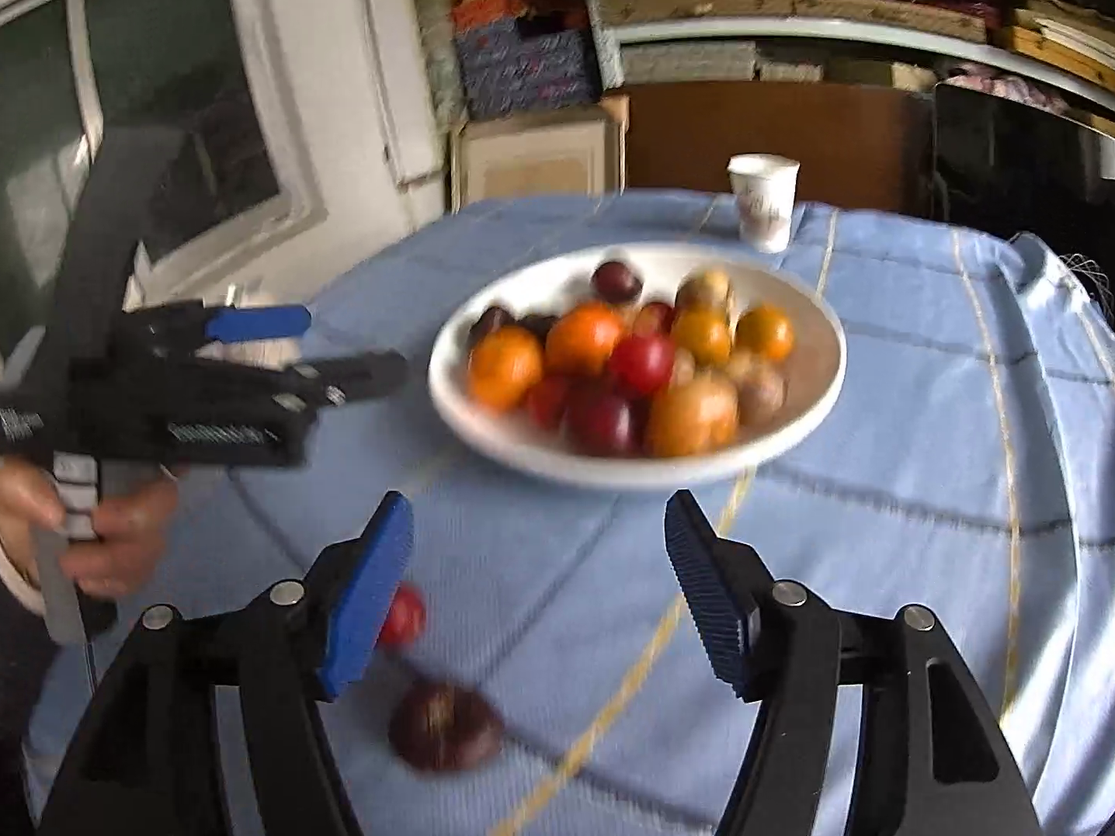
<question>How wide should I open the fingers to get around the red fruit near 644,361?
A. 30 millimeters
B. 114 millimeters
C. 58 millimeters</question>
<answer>A</answer>
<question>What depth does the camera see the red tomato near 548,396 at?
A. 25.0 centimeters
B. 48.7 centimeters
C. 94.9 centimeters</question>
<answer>A</answer>
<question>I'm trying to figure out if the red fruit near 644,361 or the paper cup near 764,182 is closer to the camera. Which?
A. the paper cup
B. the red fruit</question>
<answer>B</answer>
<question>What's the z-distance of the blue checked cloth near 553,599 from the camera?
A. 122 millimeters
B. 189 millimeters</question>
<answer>B</answer>
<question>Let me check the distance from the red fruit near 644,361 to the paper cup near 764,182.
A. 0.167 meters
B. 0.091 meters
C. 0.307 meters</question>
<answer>C</answer>
